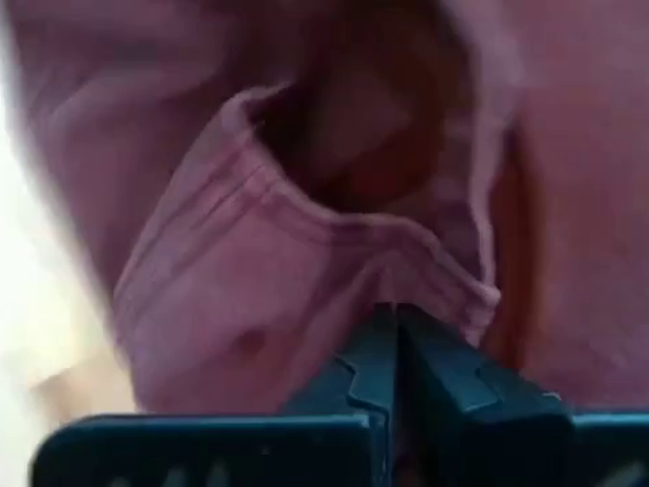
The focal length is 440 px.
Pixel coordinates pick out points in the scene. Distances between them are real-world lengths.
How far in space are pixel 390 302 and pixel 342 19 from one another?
0.071 metres

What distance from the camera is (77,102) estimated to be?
126mm

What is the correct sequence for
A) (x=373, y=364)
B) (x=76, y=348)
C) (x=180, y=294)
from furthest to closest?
(x=76, y=348) → (x=180, y=294) → (x=373, y=364)

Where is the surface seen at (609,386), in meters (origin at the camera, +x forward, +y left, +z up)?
(0.101, -0.069, -0.035)

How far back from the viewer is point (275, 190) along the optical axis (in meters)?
0.113

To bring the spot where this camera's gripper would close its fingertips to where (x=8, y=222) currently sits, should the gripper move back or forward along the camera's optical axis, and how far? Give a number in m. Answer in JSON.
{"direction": "forward", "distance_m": 0.062}

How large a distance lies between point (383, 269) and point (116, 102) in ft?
0.285

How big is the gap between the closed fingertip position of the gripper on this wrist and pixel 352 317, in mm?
12

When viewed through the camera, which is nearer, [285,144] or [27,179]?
[285,144]

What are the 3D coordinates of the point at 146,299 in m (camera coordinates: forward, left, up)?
(0.121, 0.047, -0.015)

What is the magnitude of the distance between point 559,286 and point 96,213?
0.422 feet

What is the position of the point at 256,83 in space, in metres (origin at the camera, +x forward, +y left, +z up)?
(0.119, 0.018, 0.043)

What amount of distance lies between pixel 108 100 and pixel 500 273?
0.376 ft

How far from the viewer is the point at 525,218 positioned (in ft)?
0.338

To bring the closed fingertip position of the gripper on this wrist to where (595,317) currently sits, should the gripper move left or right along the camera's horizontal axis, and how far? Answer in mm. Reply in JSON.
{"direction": "right", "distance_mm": 47}

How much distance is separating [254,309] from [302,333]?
1.4cm

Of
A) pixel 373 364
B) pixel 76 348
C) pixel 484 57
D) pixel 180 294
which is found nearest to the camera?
pixel 373 364

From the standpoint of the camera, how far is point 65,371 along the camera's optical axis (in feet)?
0.551

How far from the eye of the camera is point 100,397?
0.542 feet

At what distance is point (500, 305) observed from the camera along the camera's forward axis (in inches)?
4.11

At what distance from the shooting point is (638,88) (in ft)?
0.319

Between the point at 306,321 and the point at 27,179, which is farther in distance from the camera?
the point at 27,179

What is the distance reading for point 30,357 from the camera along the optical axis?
0.171m

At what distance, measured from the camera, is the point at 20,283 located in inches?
6.70

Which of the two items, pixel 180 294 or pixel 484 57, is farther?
pixel 180 294

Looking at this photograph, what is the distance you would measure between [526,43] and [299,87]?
0.057 meters

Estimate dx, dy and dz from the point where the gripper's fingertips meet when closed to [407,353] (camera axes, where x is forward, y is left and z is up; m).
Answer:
(-0.023, 0.003, -0.003)
